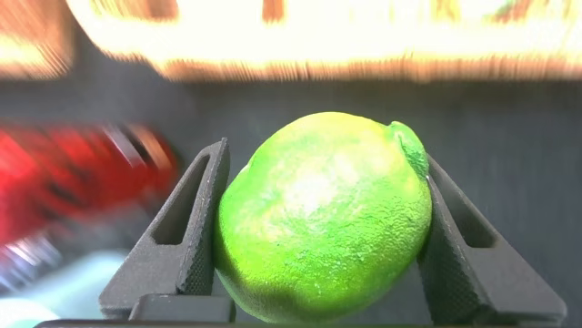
Operator: Who's closer to the camera, the surface at column 271, row 222 or the surface at column 485, row 152?
Robot: the surface at column 271, row 222
Operator: what's the gap in depth from the surface at column 567, row 32 to the surface at column 103, row 140
Round it.
Robot: 0.04 metres
Operator: Compare the depth of the surface at column 208, row 72 and the surface at column 182, row 54. Which is farther?
Robot: the surface at column 208, row 72
Operator: What is the distance between the camera and the surface at column 400, row 98? Round it.
Robot: 0.22 metres
Operator: Estimate the true distance between the surface at column 271, row 222 and the surface at column 400, row 98. Round it.
Robot: 0.17 metres
Operator: The surface at column 103, row 140 is how far from the surface at column 485, row 152? Round it.
Robot: 0.25 metres
